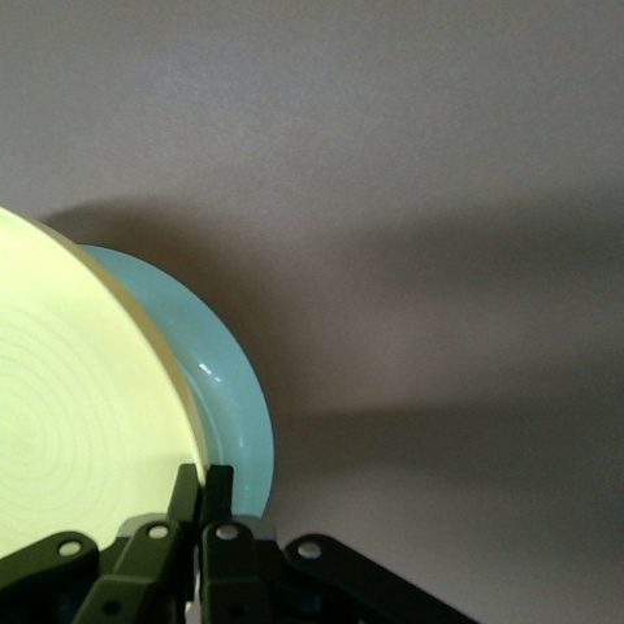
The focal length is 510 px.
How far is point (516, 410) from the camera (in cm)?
18.2
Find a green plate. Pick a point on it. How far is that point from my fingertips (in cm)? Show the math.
Where the fingertips would meet: at (209, 497), depth ≈ 16.4 cm
Green plate: at (237, 403), depth ≈ 21.6 cm
Ahead = object depth - fingertip depth = 21.6 - 16.4 = 5.2 cm
Right of the fingertips ≈ 0.9 cm
Down from the fingertips ≈ -2.1 cm
Straight-line distance = sqrt(ahead^2 + right^2 + down^2) = sqrt(5.2^2 + 0.9^2 + (-2.1)^2) = 5.7 cm
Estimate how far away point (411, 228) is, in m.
0.181
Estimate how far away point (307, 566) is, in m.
0.104
